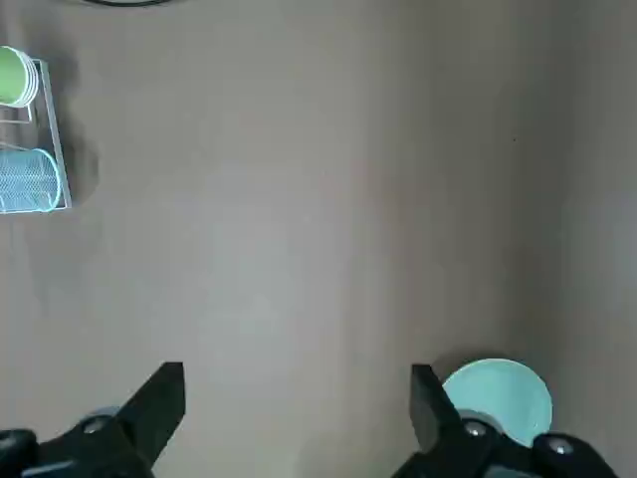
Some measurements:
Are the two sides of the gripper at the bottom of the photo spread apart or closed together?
The two sides of the gripper are spread apart.

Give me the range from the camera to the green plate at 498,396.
656 millimetres.

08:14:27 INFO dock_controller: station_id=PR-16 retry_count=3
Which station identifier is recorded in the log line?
PR-16

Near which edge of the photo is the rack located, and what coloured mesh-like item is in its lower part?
Left edge; a light blue item

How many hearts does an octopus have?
An octopus has three hearts.

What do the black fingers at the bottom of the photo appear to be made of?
The black fingers appear to be made of plastic.

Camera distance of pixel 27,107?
571 millimetres.

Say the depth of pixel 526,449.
97 millimetres.

